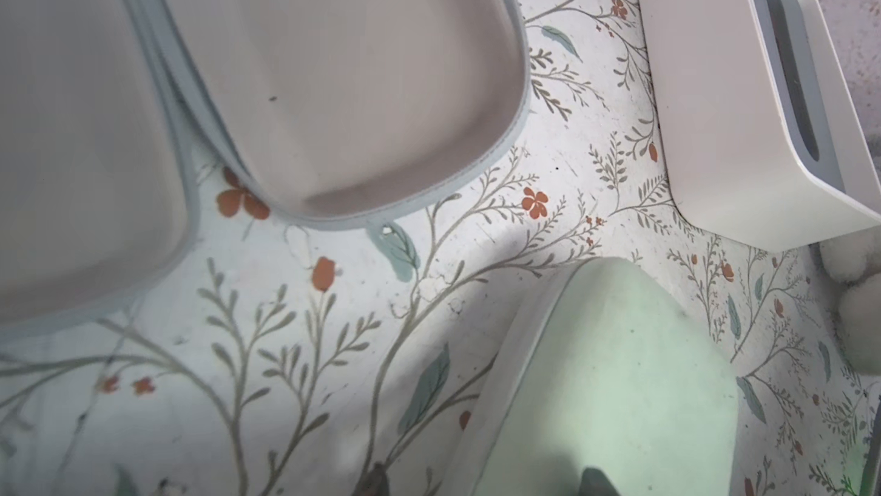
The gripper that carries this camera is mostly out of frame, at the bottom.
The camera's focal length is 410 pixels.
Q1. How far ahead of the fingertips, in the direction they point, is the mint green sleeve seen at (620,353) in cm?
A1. 2.9

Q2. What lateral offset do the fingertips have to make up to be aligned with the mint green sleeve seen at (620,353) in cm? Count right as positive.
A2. 3.6

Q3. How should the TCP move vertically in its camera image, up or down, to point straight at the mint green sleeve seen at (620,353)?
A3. up

